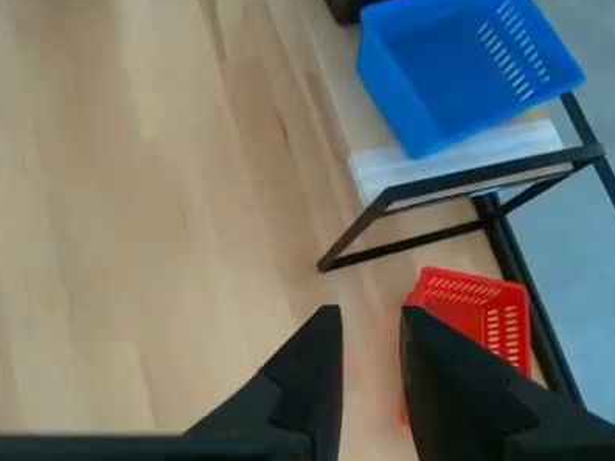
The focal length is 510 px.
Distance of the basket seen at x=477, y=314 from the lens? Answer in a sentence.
The basket seen at x=477, y=314 sits about 52.5 centimeters away.

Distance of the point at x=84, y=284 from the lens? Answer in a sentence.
The point at x=84, y=284 sits about 43.9 centimeters away.

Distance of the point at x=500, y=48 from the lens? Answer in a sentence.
The point at x=500, y=48 sits about 43.5 centimeters away.

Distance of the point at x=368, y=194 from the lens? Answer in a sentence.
The point at x=368, y=194 sits about 37.0 centimeters away.

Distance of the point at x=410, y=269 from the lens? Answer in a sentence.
The point at x=410, y=269 sits about 53.3 centimeters away.

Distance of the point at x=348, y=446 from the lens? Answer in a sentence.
The point at x=348, y=446 sits about 45.1 centimeters away.

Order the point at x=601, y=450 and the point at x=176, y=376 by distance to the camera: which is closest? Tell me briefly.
Looks like the point at x=601, y=450.

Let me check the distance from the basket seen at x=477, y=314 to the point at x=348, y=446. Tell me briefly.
Around 19.3 centimeters, point to point.

